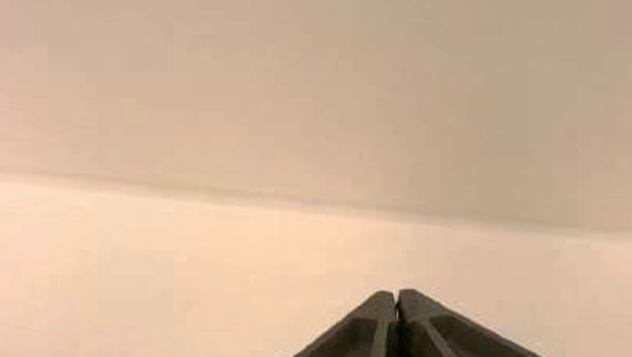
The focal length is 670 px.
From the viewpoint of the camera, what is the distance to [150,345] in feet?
1.871

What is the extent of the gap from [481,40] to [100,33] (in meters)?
0.341

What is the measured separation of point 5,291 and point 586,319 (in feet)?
1.706

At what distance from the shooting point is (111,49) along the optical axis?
635 millimetres

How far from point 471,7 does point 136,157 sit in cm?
37.7

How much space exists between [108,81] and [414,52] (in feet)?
0.977

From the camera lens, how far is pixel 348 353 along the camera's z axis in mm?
103

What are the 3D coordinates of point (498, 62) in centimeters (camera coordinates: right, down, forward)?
(15.1, -9.6, 54.9)

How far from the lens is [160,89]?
65.0cm

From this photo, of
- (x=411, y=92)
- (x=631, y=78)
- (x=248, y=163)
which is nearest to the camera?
(x=631, y=78)

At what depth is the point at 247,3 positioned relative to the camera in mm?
574

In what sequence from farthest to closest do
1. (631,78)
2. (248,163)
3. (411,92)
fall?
1. (248,163)
2. (411,92)
3. (631,78)

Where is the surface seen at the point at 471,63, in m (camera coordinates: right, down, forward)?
(0.131, -0.096, 0.557)

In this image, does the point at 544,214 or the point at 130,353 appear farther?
the point at 544,214

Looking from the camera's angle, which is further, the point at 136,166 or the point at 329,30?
the point at 136,166

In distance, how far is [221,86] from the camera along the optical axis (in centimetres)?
63.2

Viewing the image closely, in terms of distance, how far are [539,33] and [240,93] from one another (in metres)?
0.270

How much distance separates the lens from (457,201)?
0.649 metres

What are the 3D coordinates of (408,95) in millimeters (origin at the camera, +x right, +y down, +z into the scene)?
(82, -73, 590)

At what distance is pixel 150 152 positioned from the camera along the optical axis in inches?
27.71

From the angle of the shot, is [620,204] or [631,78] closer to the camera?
[631,78]

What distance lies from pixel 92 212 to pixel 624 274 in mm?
531

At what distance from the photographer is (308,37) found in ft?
1.895
